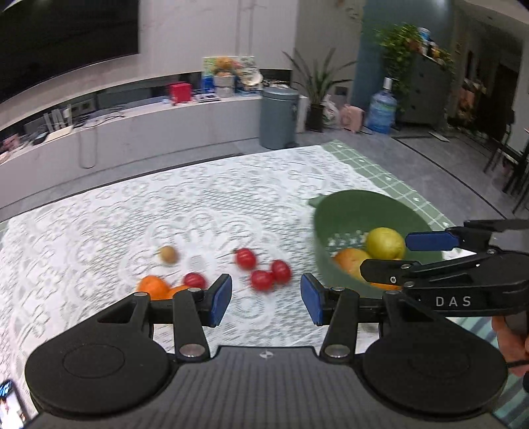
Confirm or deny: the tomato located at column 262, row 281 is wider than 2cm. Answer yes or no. Yes
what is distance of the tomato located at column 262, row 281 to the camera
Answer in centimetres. 30.8cm
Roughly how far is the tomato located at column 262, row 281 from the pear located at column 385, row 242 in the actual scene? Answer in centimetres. 18.2cm
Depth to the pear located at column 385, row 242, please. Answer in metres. 0.324m
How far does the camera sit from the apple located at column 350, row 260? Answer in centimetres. 29.3cm
